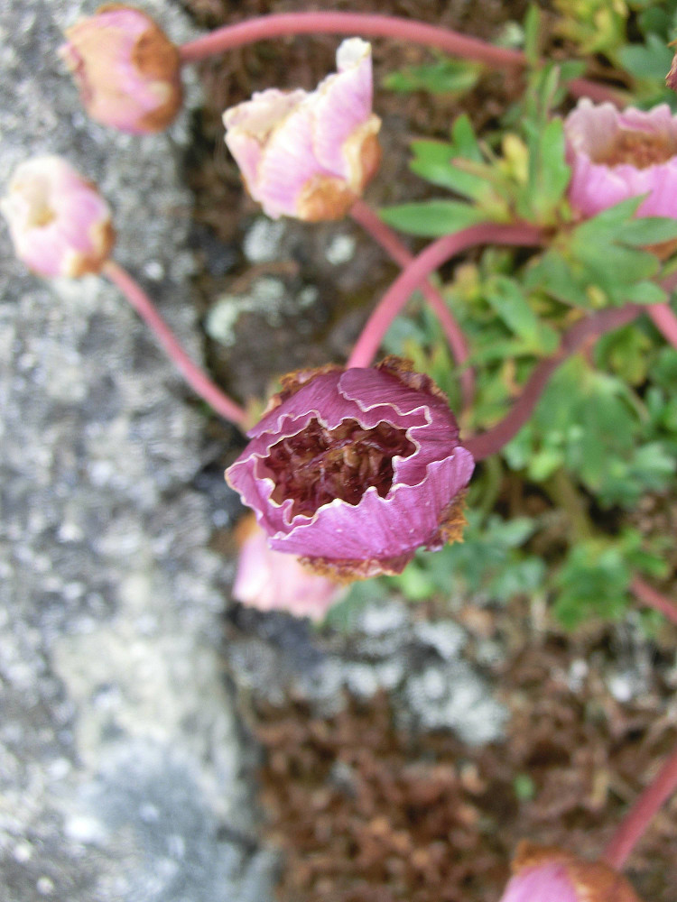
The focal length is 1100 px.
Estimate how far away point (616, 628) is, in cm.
17.0
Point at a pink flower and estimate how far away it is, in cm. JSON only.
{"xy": [356, 469], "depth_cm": 10.5}
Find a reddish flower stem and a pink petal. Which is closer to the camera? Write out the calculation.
Reddish flower stem: at (374, 31), depth ≈ 13.0 cm
Pink petal: at (380, 518), depth ≈ 10.0 cm
Compare the depths: 10.0 < 13.0
Answer: pink petal
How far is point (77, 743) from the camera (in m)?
0.163
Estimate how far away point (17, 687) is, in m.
0.162
